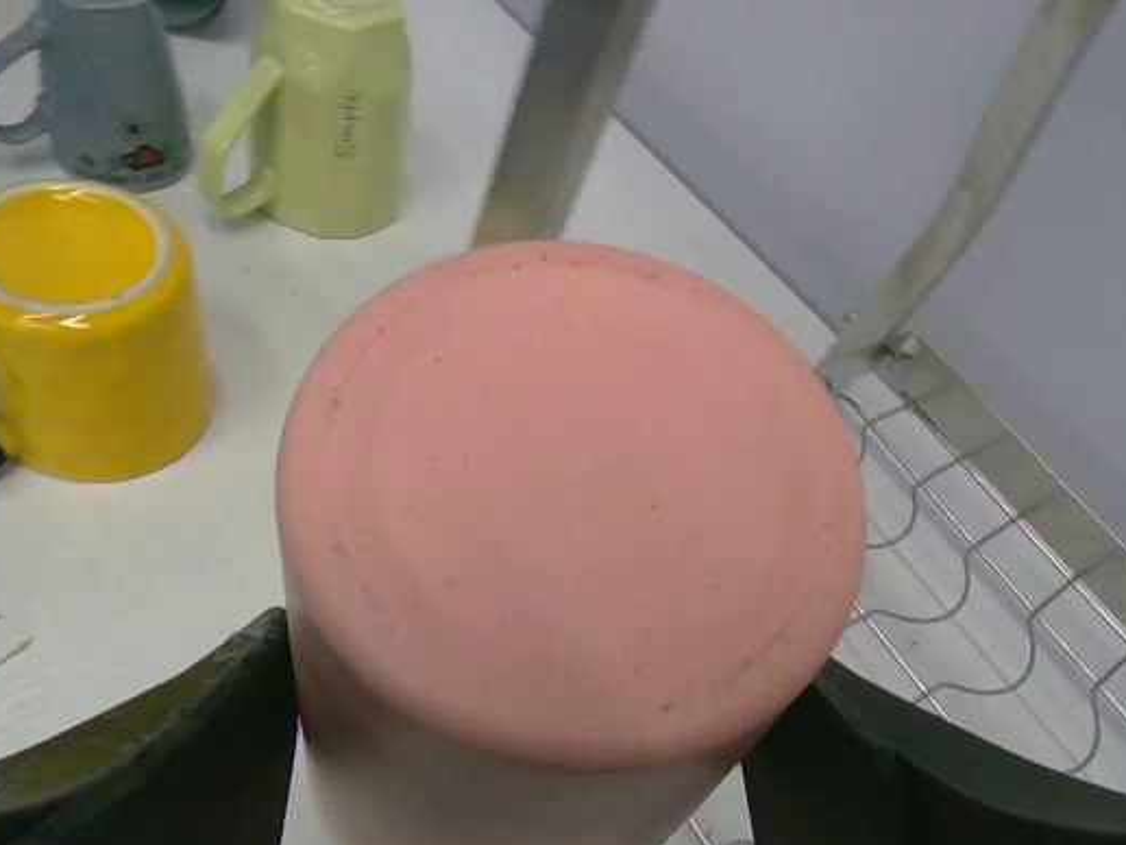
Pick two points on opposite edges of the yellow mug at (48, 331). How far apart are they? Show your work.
Actual size: about 10.9 cm
Opposite edges: (42, 184), (54, 476)
Size in the image = sqrt((54 - 42)^2 + (476 - 184)^2) = 292 px
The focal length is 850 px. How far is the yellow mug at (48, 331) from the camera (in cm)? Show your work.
Depth = focal length * actual size / size in the image = 850 * 10.9 / 292 = 31.7 cm
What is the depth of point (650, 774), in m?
0.08
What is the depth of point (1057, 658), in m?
0.42
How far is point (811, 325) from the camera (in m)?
0.52
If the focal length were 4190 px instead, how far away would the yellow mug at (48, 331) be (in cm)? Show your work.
Depth = focal length * actual size / size in the image = 4190 * 10.9 / 292 = 156.4 cm
